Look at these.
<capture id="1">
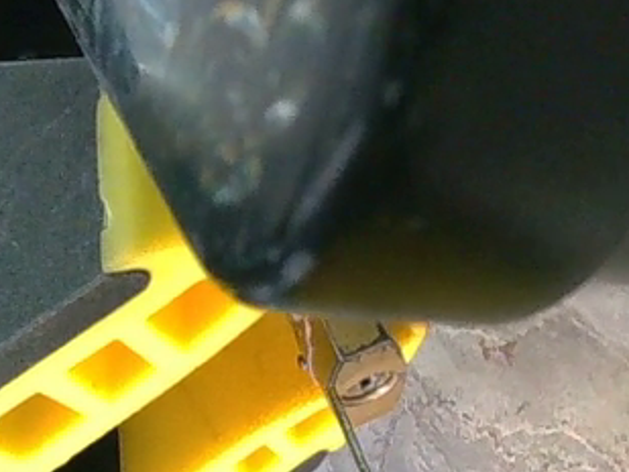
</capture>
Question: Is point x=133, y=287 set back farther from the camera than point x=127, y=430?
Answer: No

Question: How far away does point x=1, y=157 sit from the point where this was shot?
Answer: Roughly 10.8 centimetres

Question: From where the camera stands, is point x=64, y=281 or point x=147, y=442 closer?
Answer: Point x=64, y=281

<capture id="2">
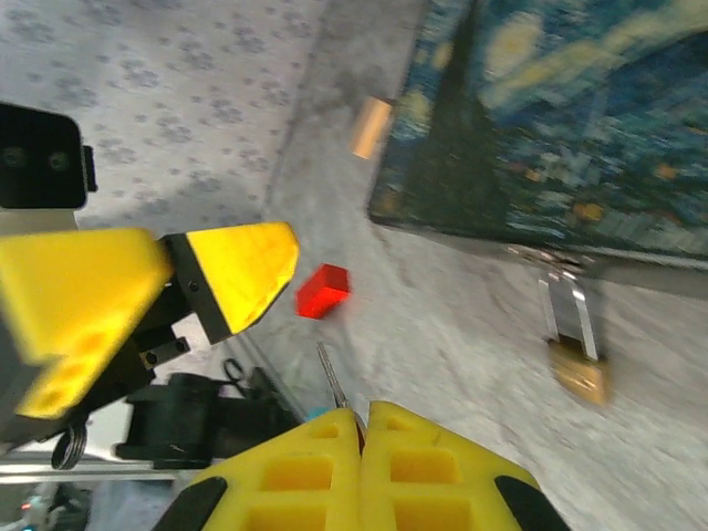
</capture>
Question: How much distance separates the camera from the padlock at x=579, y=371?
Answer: Roughly 20.0 centimetres

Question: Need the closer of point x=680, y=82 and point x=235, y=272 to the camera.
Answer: Point x=680, y=82

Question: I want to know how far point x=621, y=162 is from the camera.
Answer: Roughly 13.9 centimetres

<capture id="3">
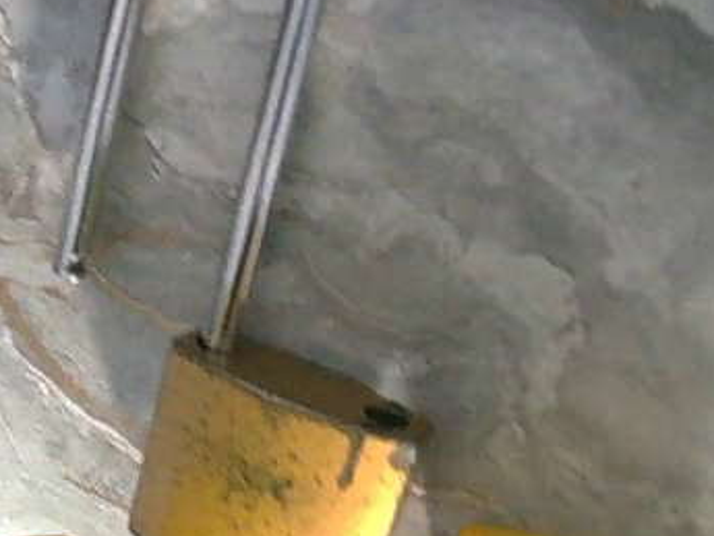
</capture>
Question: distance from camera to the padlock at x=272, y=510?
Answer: Roughly 8.2 centimetres

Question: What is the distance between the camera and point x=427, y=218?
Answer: Roughly 8.8 centimetres

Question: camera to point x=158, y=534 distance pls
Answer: Roughly 8.8 centimetres

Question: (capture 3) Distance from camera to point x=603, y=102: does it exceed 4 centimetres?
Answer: Yes

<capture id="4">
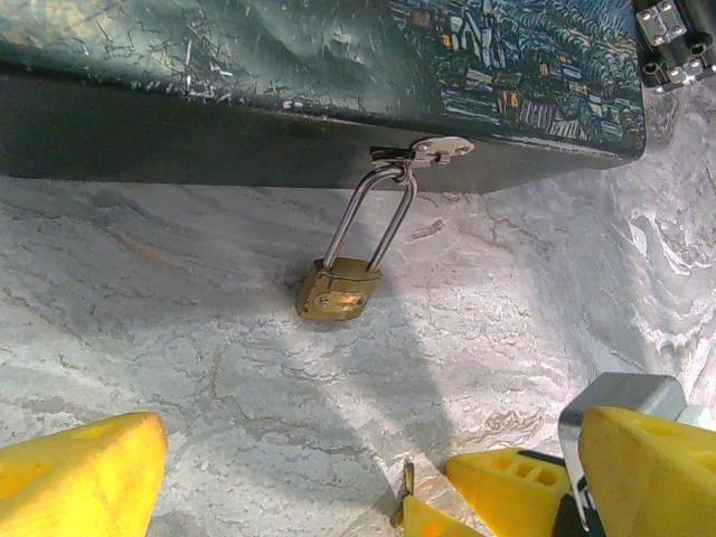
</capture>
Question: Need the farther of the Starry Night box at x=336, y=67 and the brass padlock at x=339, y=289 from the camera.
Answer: The brass padlock

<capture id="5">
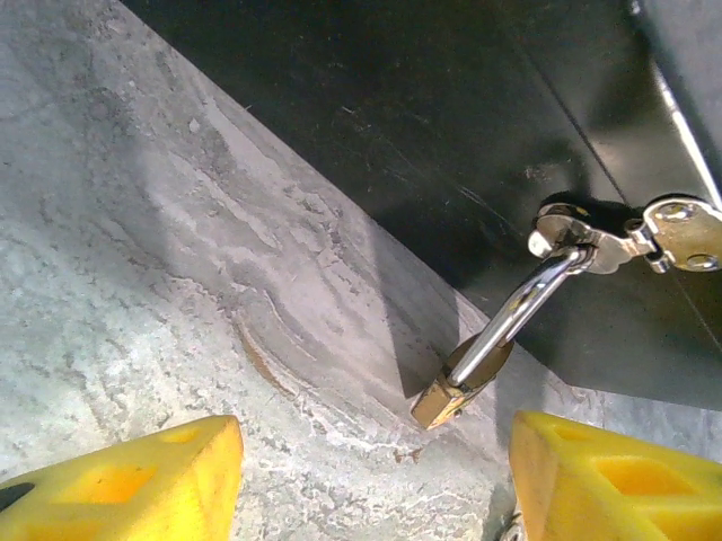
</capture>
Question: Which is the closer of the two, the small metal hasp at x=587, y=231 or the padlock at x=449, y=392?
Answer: The small metal hasp

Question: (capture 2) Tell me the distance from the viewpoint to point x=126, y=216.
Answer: Roughly 65.3 centimetres

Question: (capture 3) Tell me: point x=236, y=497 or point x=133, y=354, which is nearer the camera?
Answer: Point x=236, y=497

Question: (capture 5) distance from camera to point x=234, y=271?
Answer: Roughly 10.8 centimetres

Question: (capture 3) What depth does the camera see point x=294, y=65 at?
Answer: Roughly 8.8 centimetres

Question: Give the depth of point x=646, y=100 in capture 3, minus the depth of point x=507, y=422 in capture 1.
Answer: -6.9 centimetres

